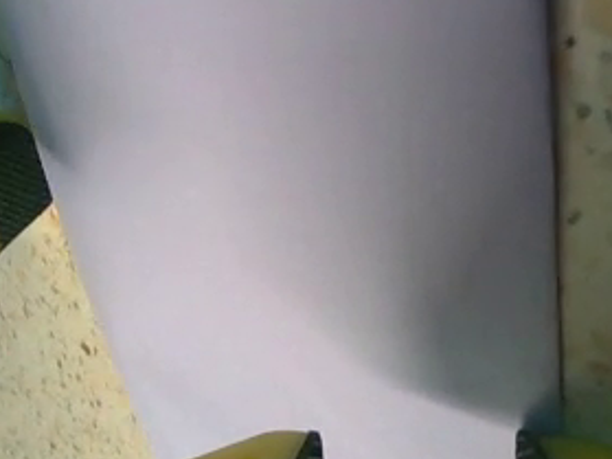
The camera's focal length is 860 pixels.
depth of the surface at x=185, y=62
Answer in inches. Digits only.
4.4
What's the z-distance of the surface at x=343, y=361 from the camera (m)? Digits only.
0.115
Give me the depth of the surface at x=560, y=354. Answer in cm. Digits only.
8.3
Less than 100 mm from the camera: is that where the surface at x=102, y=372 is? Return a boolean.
false
